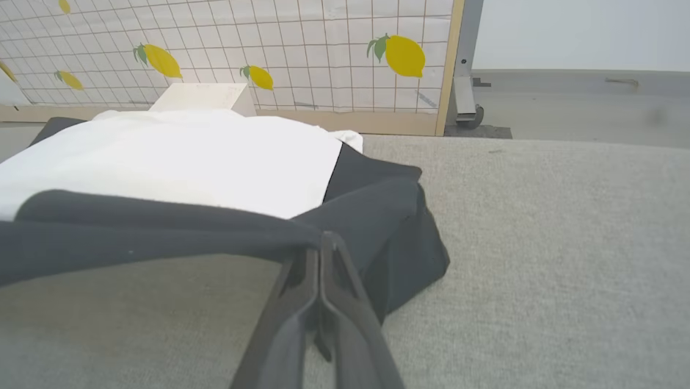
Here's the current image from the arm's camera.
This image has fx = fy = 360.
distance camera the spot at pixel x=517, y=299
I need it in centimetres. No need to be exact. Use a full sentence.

The camera is separated from the spot at pixel x=517, y=299 by 22 cm.

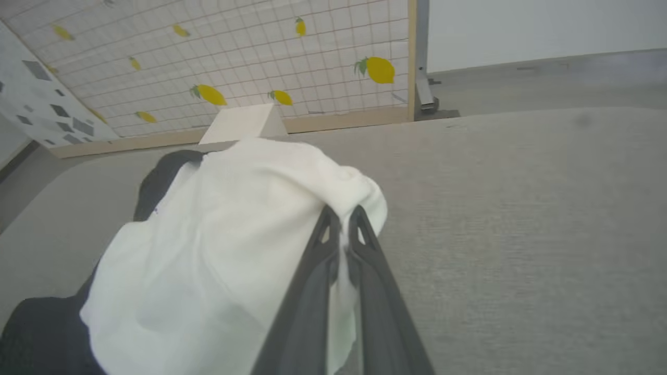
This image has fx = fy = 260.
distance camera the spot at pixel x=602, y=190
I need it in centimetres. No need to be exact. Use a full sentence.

The camera is separated from the spot at pixel x=602, y=190 by 23 cm.

